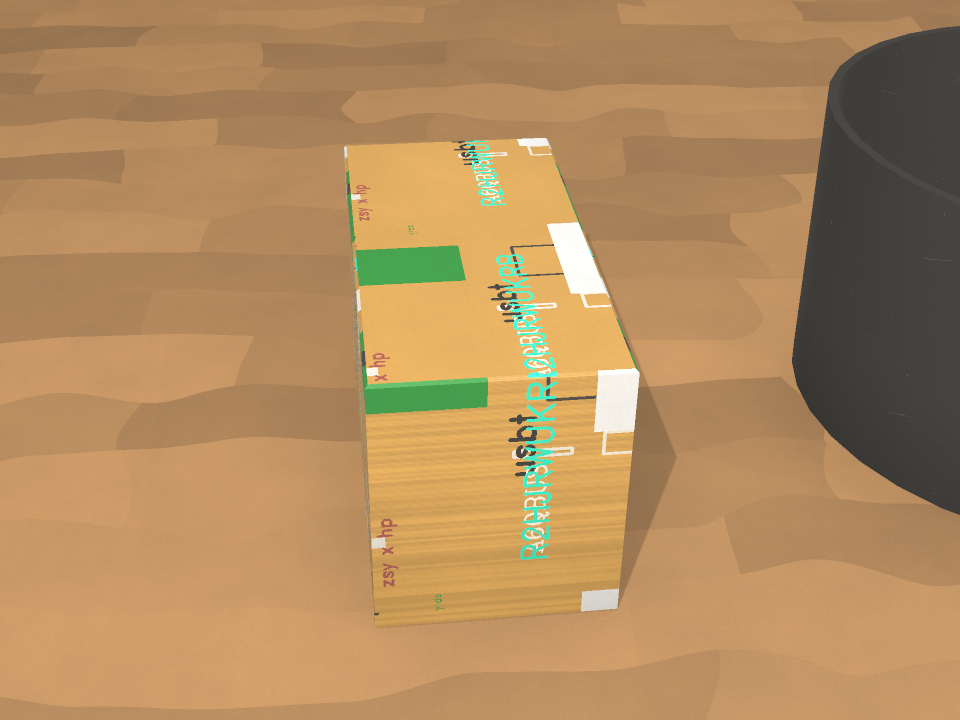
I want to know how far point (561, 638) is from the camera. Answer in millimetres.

~343 mm

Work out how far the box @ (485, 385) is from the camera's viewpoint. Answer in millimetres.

~306 mm

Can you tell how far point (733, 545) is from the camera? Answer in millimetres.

~374 mm

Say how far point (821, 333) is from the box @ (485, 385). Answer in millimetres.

~151 mm

